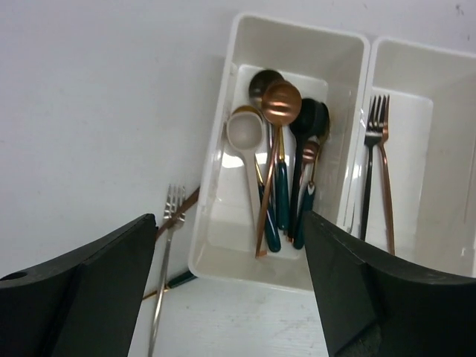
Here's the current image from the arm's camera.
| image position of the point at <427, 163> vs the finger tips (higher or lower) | Higher. |
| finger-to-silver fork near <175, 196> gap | 234 mm. |
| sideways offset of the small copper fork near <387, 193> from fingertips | Right: 197 mm. |
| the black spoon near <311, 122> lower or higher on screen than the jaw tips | Higher. |
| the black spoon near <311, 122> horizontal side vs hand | Right. |
